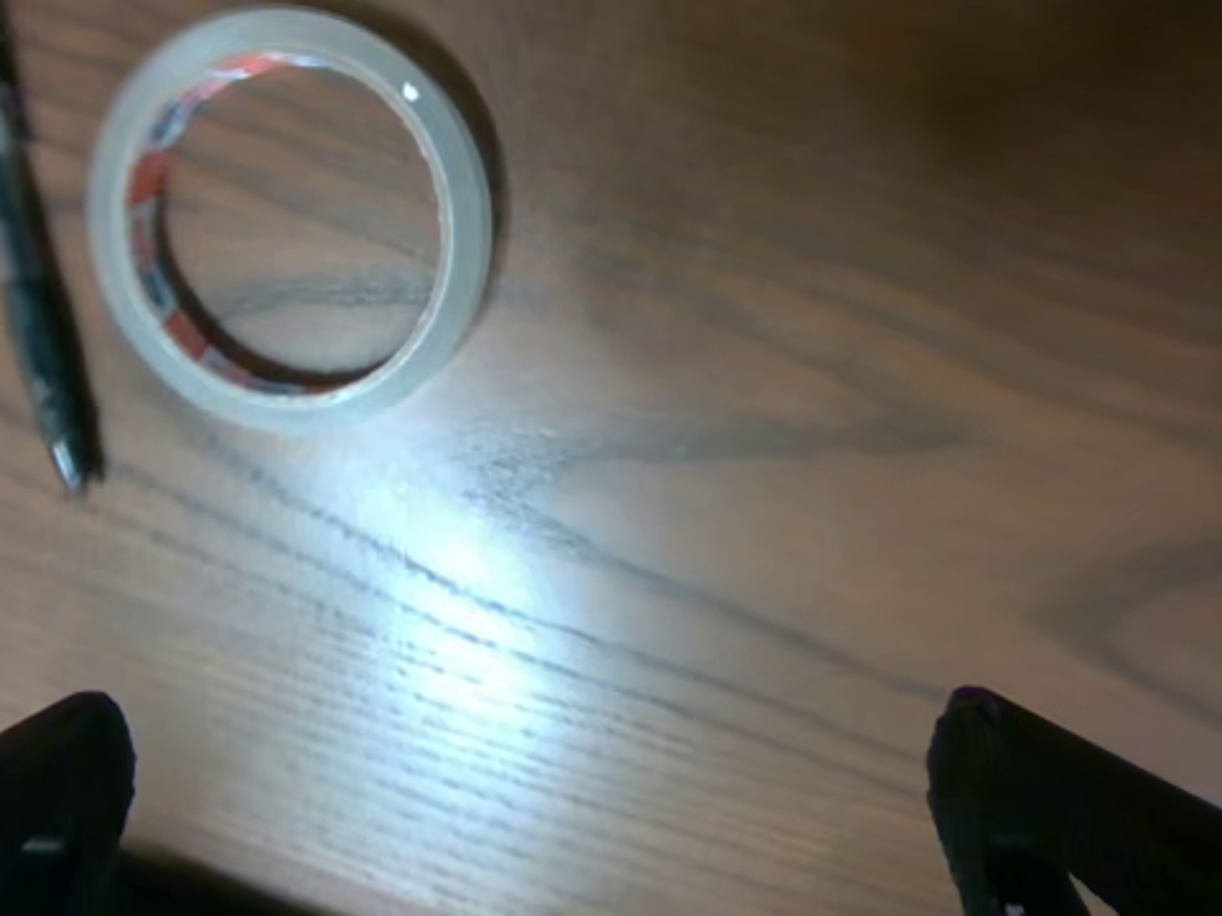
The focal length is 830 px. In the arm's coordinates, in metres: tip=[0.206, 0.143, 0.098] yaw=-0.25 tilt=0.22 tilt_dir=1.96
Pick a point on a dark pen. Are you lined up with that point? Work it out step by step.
Dark pen: pixel (39, 301)
Going straight down, the gripper lands at: (586, 483)
Gap right in the picture ~ -0.137 m
Gap up in the picture ~ 0.044 m
Picture right, in the arm's axes = (cos(yaw), sin(yaw)) = (cos(-0.25), sin(-0.25)) = (0.969, -0.247)
Picture up, in the arm's axes = (-sin(yaw), cos(yaw)) = (0.247, 0.969)
Move = gap right * picture right + gap up * picture up = -0.137 * (0.969, -0.247) + 0.044 * (0.247, 0.969) = (-0.122, 0.076) m
New position = tip + move = (0.206, 0.143) + (-0.122, 0.076) = (0.084, 0.219) m
Distance to move = sqrt((-0.122)**2 + 0.076**2) = 0.144 m
Lined up (within 0.02 m)? 0.144 >= 0.02, so no
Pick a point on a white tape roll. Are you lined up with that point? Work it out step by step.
White tape roll: pixel (250, 41)
Going straight down, the gripper lands at: (586, 483)
Gap right in the picture ~ -0.073 m
Gap up in the picture ~ 0.100 m
Picture right, in the arm's axes = (cos(yaw), sin(yaw)) = (cos(-0.25), sin(-0.25)) = (0.969, -0.247)
Picture up, in the arm's axes = (-sin(yaw), cos(yaw)) = (0.247, 0.969)
Move = gap right * picture right + gap up * picture up = -0.073 * (0.969, -0.247) + 0.100 * (0.247, 0.969) = (-0.046, 0.115) m
New position = tip + move = (0.206, 0.143) + (-0.046, 0.115) = (0.160, 0.258) m
Distance to move = sqrt((-0.046)**2 + 0.115**2) = 0.124 m
Lined up (within 0.02 m)? 0.124 >= 0.02, so no
